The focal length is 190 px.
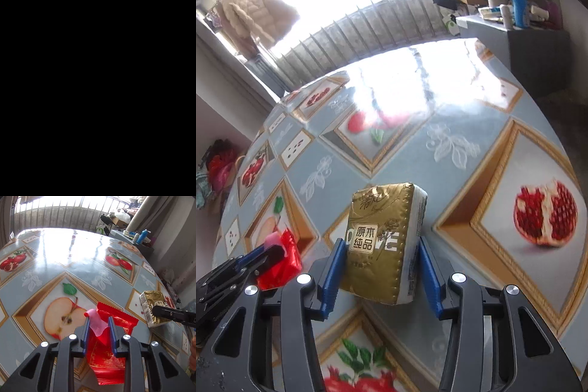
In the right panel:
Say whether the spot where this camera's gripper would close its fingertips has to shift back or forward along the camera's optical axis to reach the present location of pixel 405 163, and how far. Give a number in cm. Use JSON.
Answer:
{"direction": "forward", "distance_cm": 4.0}

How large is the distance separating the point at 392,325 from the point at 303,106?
1.401ft

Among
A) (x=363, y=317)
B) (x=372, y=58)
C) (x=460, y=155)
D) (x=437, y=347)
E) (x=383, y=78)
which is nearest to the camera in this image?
(x=437, y=347)

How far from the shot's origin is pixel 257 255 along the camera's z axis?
0.452ft

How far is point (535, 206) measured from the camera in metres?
0.108

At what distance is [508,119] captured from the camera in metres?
0.147

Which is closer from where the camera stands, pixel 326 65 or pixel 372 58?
pixel 372 58

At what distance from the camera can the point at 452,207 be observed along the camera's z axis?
13.4 cm

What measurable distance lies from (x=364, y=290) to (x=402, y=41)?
2.207 m

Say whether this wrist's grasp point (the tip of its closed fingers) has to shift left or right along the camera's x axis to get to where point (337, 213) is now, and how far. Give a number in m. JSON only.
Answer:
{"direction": "left", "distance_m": 0.048}

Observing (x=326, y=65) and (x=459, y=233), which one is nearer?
(x=459, y=233)

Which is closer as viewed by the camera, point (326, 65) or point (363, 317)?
point (363, 317)

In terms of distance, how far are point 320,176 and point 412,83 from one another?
0.176m

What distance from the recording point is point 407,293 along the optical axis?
0.333 feet

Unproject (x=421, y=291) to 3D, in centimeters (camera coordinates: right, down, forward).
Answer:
(2.1, 6.6, 11.6)

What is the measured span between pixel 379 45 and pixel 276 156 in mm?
2002

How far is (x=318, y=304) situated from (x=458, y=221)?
105mm

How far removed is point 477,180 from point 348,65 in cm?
41.9

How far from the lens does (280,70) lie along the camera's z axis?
1.616 m

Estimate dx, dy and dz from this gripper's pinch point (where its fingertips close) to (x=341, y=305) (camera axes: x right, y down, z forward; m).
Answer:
(-0.037, 0.052, 0.002)

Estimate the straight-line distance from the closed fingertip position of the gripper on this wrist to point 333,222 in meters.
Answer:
0.067

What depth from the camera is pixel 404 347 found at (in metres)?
0.099

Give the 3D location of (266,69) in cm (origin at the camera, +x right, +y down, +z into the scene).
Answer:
(-106.0, -110.1, 104.4)

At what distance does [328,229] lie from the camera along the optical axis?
16.9 cm

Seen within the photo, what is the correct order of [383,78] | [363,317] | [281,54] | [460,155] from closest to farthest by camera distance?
[363,317]
[460,155]
[383,78]
[281,54]

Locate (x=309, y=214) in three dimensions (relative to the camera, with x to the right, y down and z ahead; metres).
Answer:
(-0.090, 0.020, 0.188)

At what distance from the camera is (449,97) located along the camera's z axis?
0.187 meters
